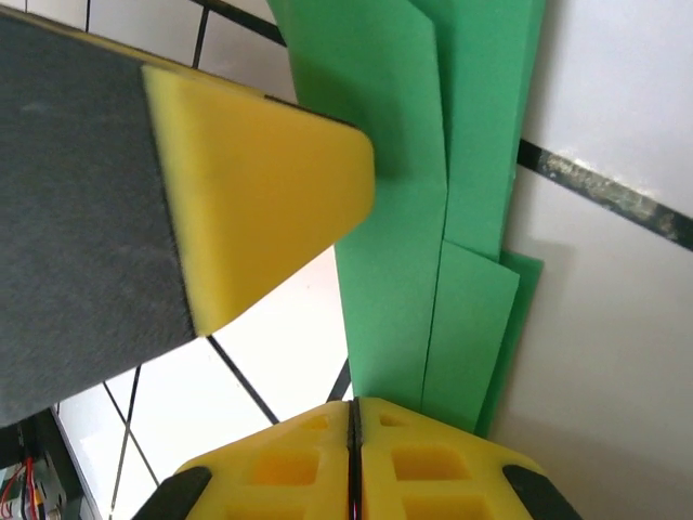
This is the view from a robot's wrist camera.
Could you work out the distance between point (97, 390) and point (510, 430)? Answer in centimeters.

Looks like 24.4 cm.

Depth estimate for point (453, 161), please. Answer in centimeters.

That's 7.8 cm.

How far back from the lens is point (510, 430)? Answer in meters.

Point (510, 430) sits about 0.081 m away.

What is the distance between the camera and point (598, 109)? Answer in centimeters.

I'd estimate 6.6 cm.

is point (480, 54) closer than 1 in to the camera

No

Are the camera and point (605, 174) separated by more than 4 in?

No

